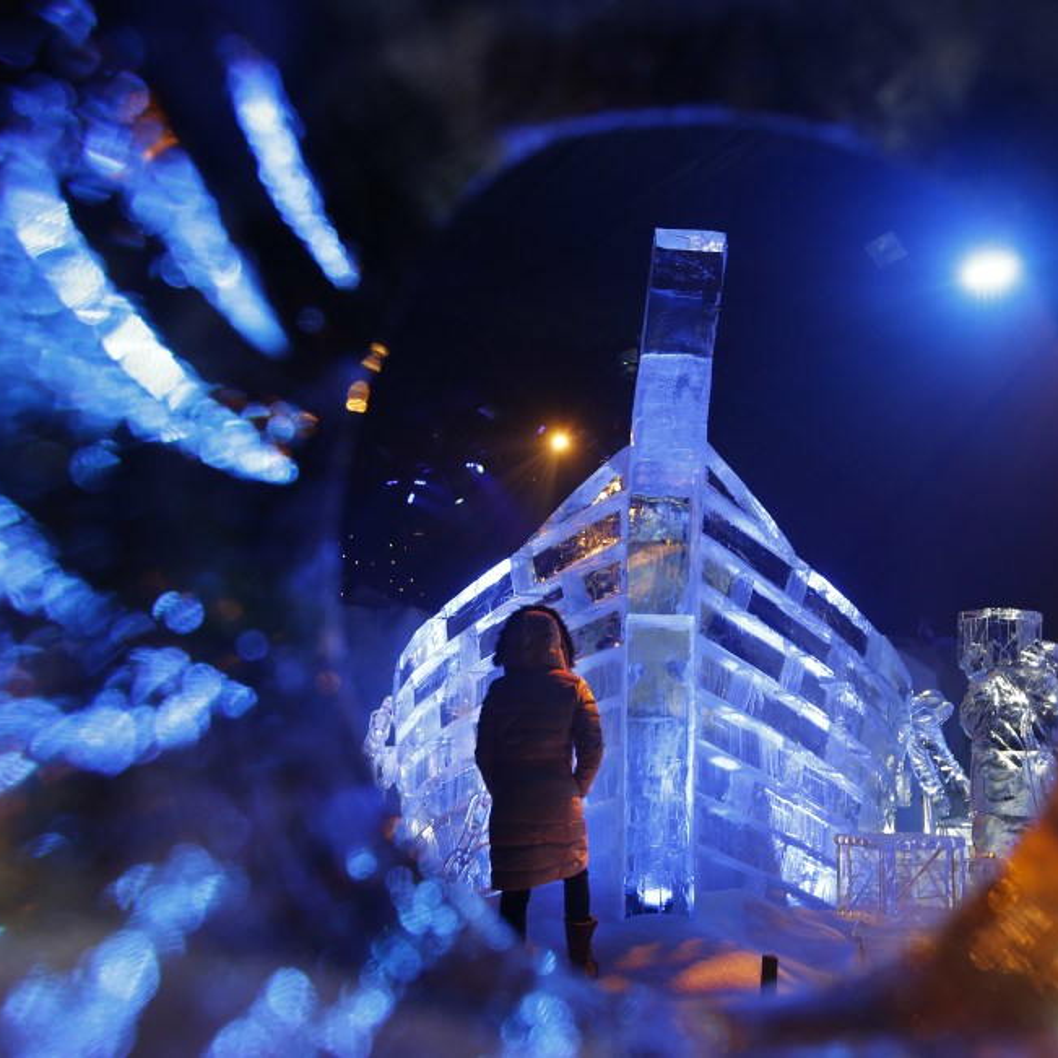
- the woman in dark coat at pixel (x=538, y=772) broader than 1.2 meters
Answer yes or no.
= no
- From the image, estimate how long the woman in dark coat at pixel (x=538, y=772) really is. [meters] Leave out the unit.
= 1.62
